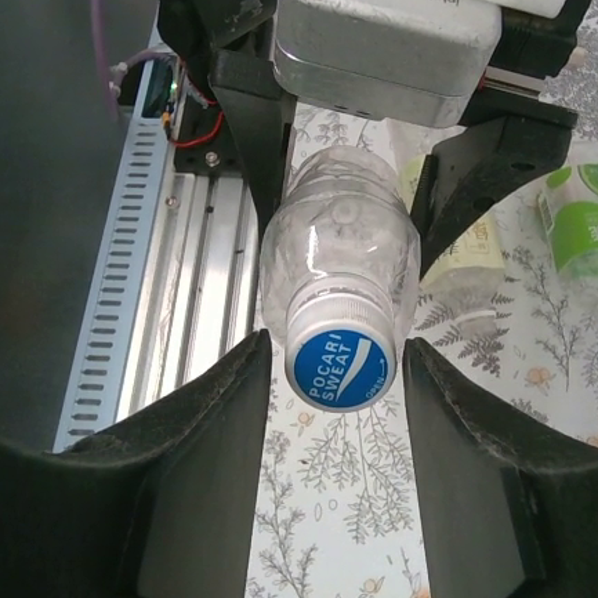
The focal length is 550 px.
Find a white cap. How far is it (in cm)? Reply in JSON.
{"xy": [341, 334], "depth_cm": 13.6}
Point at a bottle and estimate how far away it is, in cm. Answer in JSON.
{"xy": [341, 242], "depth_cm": 16.9}
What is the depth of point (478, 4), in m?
0.098
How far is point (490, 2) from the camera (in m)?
0.098
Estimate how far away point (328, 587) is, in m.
0.354
